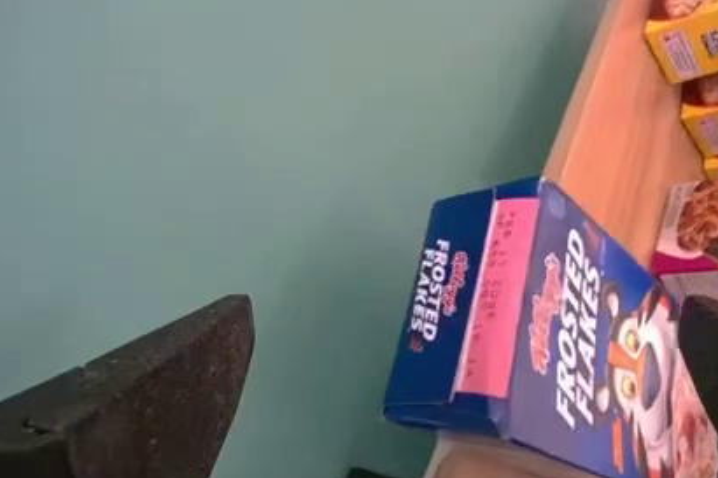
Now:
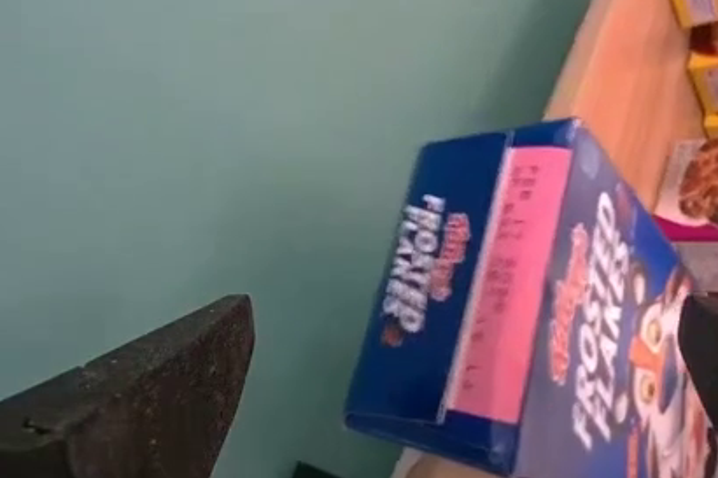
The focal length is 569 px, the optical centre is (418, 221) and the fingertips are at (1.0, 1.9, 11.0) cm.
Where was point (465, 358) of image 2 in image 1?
[467, 354]
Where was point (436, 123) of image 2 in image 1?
[455, 181]
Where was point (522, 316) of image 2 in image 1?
[507, 321]
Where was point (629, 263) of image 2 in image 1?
[601, 284]
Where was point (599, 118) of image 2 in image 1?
[591, 168]
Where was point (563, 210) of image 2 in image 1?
[535, 243]
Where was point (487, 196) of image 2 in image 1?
[482, 238]
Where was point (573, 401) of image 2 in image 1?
[555, 388]
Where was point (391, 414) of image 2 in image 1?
[416, 400]
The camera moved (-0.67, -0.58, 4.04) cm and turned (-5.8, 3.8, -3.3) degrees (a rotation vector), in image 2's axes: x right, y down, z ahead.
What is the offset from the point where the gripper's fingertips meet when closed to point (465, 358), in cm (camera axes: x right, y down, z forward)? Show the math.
Same point in image 1: (467, 354)
Lens distortion: small
With the camera's turn undone = (467, 354) rotated by (5.8, -3.8, 3.3) degrees = (423, 296)
Disparity in y = 296 - 358 = -62 px
Pixels from centre = 296 - 221 = 75 px
Depth = (focal length * move down - pixels from centre * move ahead) / disparity = (569 * (-0.58) - 75 * 4.04) / (-62) = (-330.02 - 303) / (-62) = -633.02 / (-62) = 10.2 cm
Right of the camera = (x - centre x) * depth / focal length = (465 - 418) * 10.2 / 569 = 0.8 cm
Down from the camera = (y - centre y) * depth / focal length = (358 - 221) * 10.2 / 569 = 2.5 cm
Offset = (right, down, depth) - fingertips = (0.8, 2.5, 10.2) - (1.0, 1.9, 11.0) = (-0.2, 0.6, -0.8) cm
Would closing now pinch that exact spot? yes
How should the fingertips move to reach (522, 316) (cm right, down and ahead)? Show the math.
Same point in image 1: (507, 321)
Lens distortion: small
With the camera's turn undone = (507, 321) rotated by (5.8, -3.8, 3.3) degrees = (464, 266)
Disparity in x = 464 - 522 = -58 px
Pixels from centre = 464 - 418 = 46 px
Depth = (focal length * move right - pixels from centre * move ahead) / disparity = (569 * (-0.67) - 46 * 4.04) / (-58) = (-381.23 - 185.84) / (-58) = -567.07 / (-58) = 9.8 cm
Right of the camera = (x - centre x) * depth / focal length = (522 - 418) * 9.8 / 569 = 1.8 cm
Down from the camera = (y - centre y) * depth / focal length = (316 - 221) * 9.8 / 569 = 1.6 cm
Offset = (right, down, depth) - fingertips = (1.8, 1.6, 9.8) - (1.0, 1.9, 11.0) = (0.8, -0.3, -1.2) cm
Would closing now pinch that exact spot? yes
